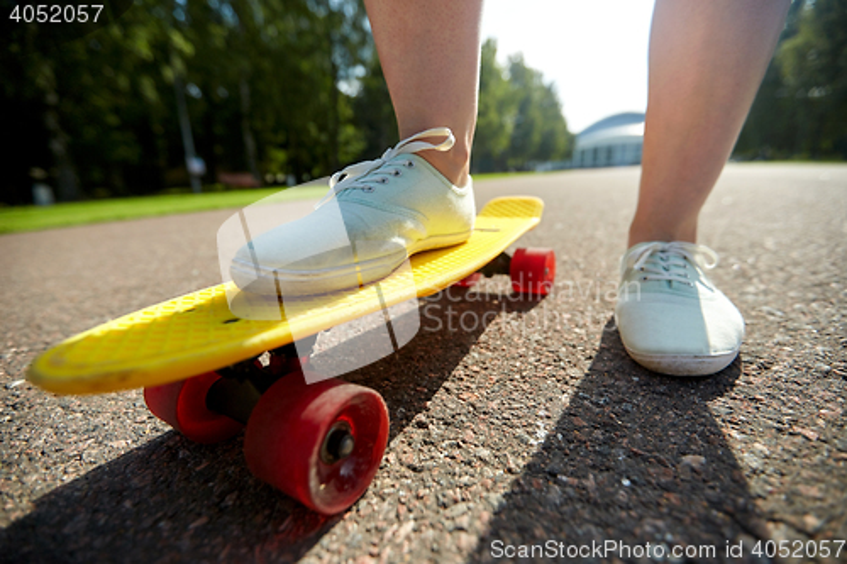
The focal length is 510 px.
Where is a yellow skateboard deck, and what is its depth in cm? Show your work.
Location: (241, 339)
Edge pixels: (33, 380), (536, 222)
Span in pixels = sqrt((536 - 33)^2 + (380 - 222)^2) = 527 px
Actual span: about 35.8 cm
Depth = focal length * actual span / span in pixels = 510 * 35.8 / 527 = 34.6 cm
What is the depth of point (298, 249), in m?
0.395
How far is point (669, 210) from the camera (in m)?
0.605
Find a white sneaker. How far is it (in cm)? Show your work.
Location: (361, 226)
Edge pixels: (238, 285), (470, 180)
Span in pixels = sqrt((470 - 238)^2 + (285 - 180)^2) = 255 px
Actual span: about 23.0 cm
Depth = focal length * actual span / span in pixels = 510 * 23.0 / 255 = 46.0 cm
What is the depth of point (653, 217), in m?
0.619
